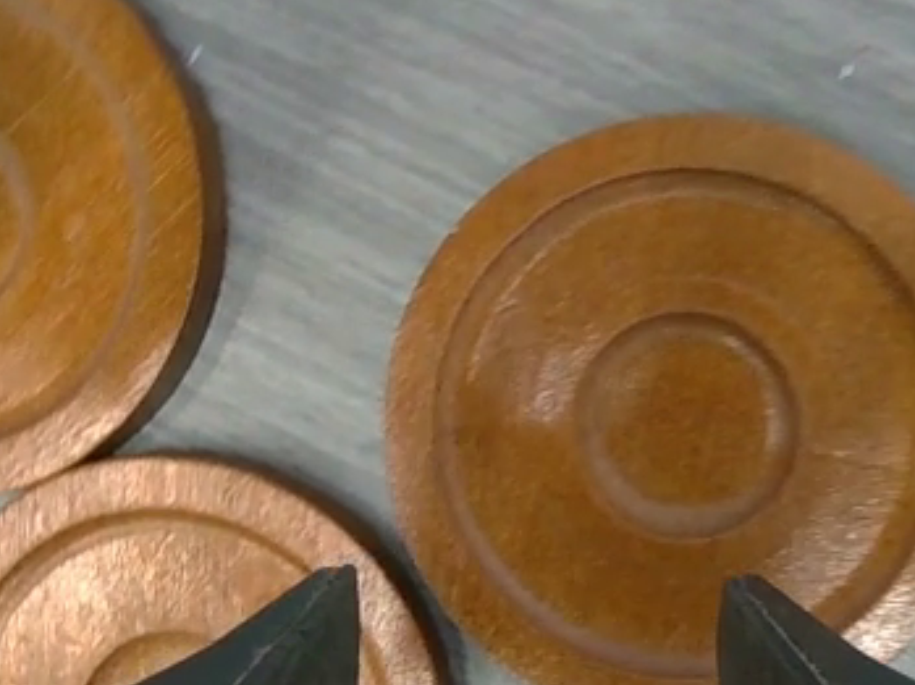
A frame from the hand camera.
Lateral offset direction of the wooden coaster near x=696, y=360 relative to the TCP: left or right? Right
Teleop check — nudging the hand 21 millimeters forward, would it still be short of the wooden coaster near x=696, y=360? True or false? True
